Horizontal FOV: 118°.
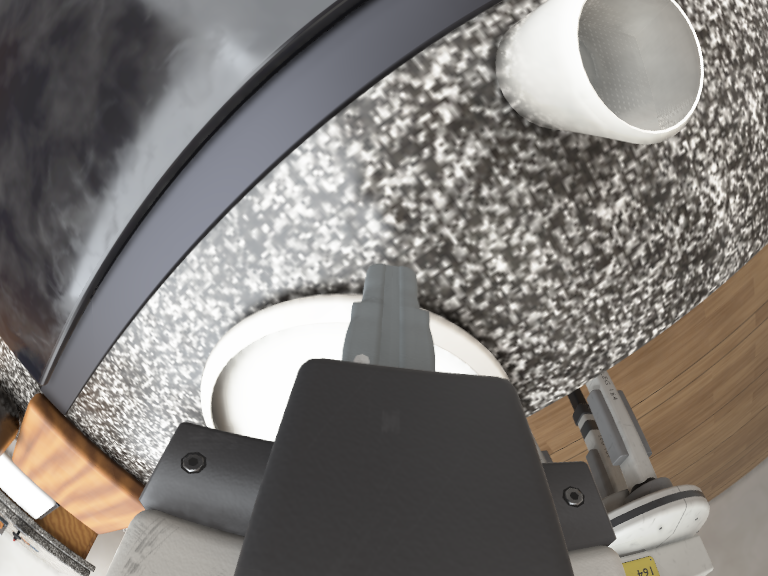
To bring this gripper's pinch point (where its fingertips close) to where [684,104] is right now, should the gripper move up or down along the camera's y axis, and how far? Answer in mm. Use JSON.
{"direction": "up", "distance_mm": 71}

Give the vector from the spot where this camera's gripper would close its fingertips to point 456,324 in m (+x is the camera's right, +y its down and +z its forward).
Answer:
(0.046, 0.027, 0.079)

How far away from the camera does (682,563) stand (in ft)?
1.091

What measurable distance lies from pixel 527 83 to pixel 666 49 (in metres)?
0.069

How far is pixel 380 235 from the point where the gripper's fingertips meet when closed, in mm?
61

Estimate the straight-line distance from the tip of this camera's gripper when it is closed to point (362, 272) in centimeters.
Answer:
6.7

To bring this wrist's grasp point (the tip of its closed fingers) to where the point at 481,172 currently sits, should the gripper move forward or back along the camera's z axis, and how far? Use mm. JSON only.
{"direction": "forward", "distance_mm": 33}

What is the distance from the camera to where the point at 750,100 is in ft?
0.509

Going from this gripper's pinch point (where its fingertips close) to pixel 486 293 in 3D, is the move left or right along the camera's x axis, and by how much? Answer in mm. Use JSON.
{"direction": "right", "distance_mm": 64}

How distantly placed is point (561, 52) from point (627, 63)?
8.6 cm

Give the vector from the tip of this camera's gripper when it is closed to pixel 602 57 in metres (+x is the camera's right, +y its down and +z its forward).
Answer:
(0.120, -0.127, -0.013)

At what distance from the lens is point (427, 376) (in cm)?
4.9

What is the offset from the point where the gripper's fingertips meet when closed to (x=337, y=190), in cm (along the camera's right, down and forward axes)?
(-3.0, -5.4, 4.2)

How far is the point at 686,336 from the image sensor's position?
1.338 m

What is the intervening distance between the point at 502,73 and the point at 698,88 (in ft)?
0.322

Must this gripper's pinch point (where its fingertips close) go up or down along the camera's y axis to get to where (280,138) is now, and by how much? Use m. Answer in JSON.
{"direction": "up", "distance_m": 0.082}

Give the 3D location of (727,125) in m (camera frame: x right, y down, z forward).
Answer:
(0.249, -0.118, 0.168)

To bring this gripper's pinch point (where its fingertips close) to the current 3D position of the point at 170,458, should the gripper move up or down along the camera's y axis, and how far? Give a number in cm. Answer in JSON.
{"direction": "down", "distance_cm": 3.2}

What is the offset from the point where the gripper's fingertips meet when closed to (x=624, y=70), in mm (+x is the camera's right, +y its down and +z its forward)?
(122, -110, -28)

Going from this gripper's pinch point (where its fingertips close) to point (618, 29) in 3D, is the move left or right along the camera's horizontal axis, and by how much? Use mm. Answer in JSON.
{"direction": "right", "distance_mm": 111}
